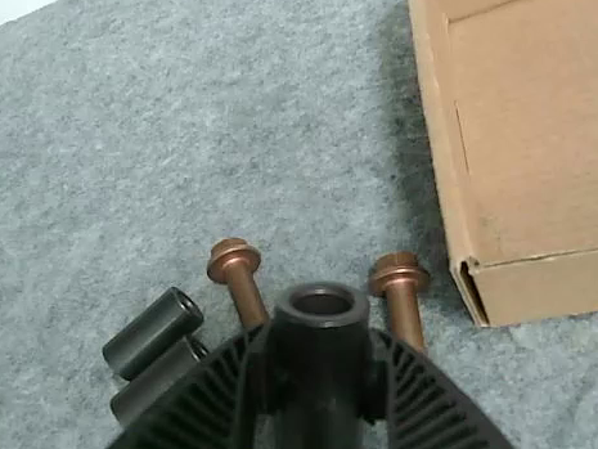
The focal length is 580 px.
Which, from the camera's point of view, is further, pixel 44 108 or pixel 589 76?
pixel 44 108

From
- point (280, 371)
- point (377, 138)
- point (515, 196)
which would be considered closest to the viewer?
point (280, 371)

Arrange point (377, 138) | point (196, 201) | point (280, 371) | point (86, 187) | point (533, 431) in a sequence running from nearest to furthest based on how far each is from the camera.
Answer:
point (280, 371) → point (533, 431) → point (377, 138) → point (196, 201) → point (86, 187)

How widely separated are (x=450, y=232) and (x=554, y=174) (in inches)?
2.64

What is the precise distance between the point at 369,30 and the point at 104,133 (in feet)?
0.499

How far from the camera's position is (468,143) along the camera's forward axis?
216 mm

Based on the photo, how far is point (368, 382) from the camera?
117 millimetres

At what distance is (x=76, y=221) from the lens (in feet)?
0.954

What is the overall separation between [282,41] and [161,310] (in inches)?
6.32

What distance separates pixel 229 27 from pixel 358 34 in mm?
86

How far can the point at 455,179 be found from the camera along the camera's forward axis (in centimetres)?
16.0

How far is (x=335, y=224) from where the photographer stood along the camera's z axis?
223 millimetres

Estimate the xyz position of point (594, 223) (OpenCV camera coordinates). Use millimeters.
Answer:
(94, 0, 177)

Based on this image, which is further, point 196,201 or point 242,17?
point 242,17

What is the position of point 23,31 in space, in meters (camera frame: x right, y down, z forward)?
(-0.199, -0.141, 0.445)

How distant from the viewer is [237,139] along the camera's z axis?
0.276 metres

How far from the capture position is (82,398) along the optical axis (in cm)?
22.8

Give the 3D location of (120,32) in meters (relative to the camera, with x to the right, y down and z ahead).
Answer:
(-0.113, -0.122, 0.383)

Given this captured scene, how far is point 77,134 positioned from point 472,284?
0.839 ft

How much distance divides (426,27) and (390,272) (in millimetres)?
87

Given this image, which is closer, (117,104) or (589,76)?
(589,76)

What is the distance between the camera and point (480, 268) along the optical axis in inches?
5.69

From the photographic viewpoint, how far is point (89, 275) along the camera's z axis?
0.868 ft
